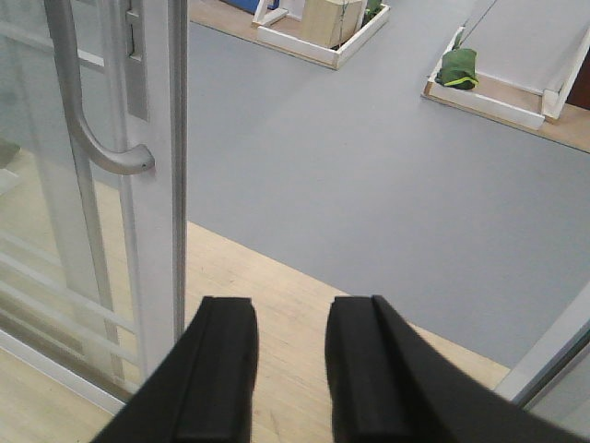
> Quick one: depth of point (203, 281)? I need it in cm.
The camera is 133 cm from point (203, 281).
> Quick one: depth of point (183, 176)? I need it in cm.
The camera is 51 cm from point (183, 176).
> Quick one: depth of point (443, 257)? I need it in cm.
The camera is 160 cm from point (443, 257).
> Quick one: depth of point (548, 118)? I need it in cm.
The camera is 260 cm from point (548, 118).
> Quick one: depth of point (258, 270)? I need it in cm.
The camera is 140 cm from point (258, 270).
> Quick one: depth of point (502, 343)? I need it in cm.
The camera is 135 cm from point (502, 343).
